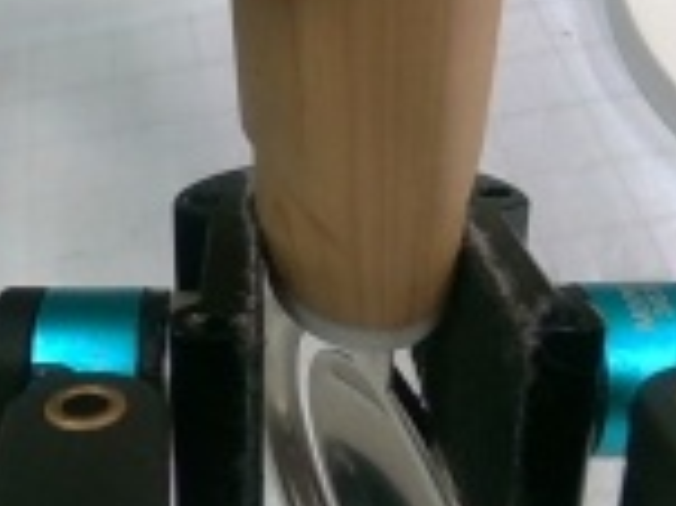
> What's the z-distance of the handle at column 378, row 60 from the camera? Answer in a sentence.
The camera sees the handle at column 378, row 60 at a depth of 7.5 centimetres.
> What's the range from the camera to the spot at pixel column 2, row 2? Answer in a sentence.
The camera's distance to the spot at pixel column 2, row 2 comes out to 29.2 centimetres.
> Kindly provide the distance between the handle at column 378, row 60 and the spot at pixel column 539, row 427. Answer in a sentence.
Taking depth into account, the handle at column 378, row 60 and the spot at pixel column 539, row 427 are 3.2 centimetres apart.
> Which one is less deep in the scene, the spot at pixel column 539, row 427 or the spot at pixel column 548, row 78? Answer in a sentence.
Between the spot at pixel column 539, row 427 and the spot at pixel column 548, row 78, the lens is nearest to the spot at pixel column 539, row 427.
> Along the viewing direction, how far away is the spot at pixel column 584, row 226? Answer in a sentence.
The spot at pixel column 584, row 226 is at a depth of 22.9 centimetres.
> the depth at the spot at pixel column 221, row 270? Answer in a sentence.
The spot at pixel column 221, row 270 appears at a camera distance of 8.3 centimetres.
